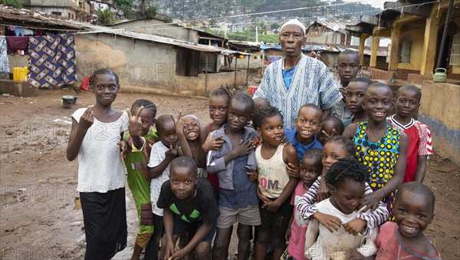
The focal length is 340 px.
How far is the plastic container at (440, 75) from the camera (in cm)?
684.4
